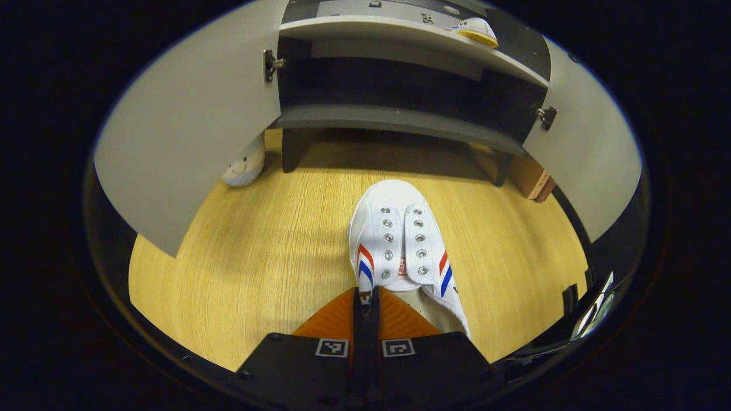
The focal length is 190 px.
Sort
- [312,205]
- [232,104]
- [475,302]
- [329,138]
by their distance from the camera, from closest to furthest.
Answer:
1. [232,104]
2. [475,302]
3. [312,205]
4. [329,138]

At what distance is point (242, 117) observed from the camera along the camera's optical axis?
14.9cm

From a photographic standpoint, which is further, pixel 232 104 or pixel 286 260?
pixel 286 260

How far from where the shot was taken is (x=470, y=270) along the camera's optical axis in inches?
9.10

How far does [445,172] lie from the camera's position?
1.235ft

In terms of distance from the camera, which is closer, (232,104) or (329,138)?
(232,104)

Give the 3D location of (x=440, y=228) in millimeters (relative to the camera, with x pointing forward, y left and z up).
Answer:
(278, -119, -41)

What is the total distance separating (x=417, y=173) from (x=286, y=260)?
0.296m

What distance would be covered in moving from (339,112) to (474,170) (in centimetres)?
34.5

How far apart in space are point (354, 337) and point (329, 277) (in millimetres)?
150

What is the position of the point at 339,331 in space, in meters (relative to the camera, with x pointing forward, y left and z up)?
(0.079, 0.014, -0.078)

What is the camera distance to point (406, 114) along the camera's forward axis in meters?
0.270

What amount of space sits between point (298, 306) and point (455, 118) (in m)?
0.429

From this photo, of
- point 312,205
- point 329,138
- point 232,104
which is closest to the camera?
point 232,104

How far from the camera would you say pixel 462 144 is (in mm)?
483

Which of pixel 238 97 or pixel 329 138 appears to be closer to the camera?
pixel 238 97

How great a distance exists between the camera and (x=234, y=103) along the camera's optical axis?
12.6 cm

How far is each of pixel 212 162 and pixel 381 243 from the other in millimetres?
179

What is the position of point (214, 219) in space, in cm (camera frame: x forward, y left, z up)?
(24.9, 26.4, -2.7)

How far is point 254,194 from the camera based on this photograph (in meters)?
0.294

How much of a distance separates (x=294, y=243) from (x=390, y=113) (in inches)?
10.55

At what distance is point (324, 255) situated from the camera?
23.5 cm

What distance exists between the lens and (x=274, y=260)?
22.2cm
